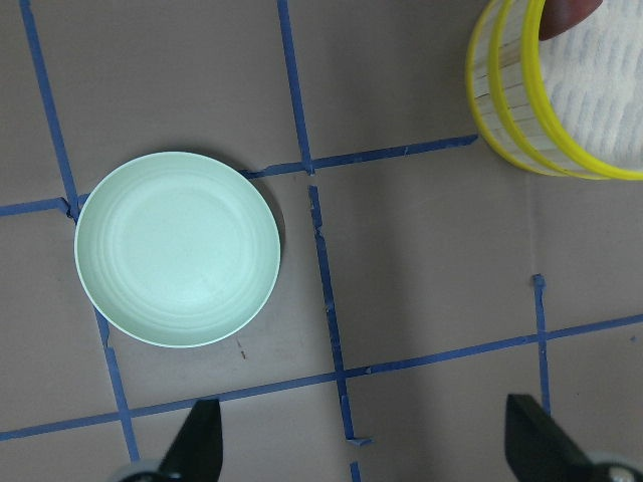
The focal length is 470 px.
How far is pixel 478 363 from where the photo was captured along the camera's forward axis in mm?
546

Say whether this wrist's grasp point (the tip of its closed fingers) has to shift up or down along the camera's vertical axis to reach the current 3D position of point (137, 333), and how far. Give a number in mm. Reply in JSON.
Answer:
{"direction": "down", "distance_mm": 36}

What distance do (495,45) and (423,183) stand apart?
149 mm

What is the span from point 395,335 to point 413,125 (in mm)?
234

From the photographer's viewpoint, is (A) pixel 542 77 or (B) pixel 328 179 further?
(B) pixel 328 179

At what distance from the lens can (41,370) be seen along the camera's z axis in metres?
0.496

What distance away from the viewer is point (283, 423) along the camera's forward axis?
534 mm

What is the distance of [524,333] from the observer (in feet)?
1.790

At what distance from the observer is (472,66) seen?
46.9 cm

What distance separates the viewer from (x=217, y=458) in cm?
14.3

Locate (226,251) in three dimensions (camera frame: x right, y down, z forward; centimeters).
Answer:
(-10.3, 0.9, 49.2)

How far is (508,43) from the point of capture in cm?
39.7

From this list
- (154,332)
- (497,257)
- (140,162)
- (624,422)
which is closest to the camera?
(140,162)

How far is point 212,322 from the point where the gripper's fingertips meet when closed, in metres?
0.350

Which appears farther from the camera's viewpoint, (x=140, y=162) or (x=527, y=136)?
(x=140, y=162)

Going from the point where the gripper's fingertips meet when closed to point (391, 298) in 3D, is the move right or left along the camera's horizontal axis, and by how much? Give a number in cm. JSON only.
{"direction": "right", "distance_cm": 6.3}

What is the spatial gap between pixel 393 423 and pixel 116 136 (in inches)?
17.27

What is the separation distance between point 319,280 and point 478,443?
283 millimetres

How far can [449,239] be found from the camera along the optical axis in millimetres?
518

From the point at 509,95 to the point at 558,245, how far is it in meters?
0.208

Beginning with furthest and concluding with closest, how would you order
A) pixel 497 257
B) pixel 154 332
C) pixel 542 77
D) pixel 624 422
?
pixel 624 422 > pixel 497 257 > pixel 154 332 > pixel 542 77

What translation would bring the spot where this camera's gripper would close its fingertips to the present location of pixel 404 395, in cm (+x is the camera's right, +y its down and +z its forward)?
(8.1, 12.0, 38.3)

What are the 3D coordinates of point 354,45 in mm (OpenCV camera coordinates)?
(30, -201, 474)

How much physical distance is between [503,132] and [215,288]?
0.333 metres

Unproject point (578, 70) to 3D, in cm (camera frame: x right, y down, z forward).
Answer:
(22.6, -15.3, 41.3)

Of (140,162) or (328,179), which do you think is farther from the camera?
(328,179)

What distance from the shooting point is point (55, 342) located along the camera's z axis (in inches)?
19.41
